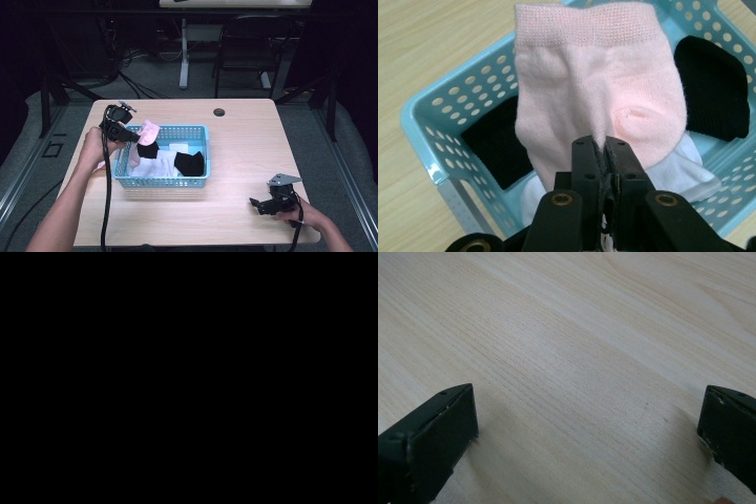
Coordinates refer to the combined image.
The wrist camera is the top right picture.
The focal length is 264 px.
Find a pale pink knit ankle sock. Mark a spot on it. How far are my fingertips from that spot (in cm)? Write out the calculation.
Where the fingertips would meet: pixel (597, 163), depth ~ 11.4 cm
Pale pink knit ankle sock: pixel (597, 85), depth ~ 12.0 cm
Forward = object depth - fingertip depth = 12.0 - 11.4 = 0.6 cm
Right of the fingertips ~ 0.1 cm
Down from the fingertips ~ -3.5 cm
Straight-line distance = sqrt(forward**2 + right**2 + down**2) = sqrt(0.6**2 + 0.1**2 + (-3.5)**2) = 3.6 cm
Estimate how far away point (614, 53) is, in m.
0.127
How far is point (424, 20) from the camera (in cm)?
29.4
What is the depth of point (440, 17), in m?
0.295
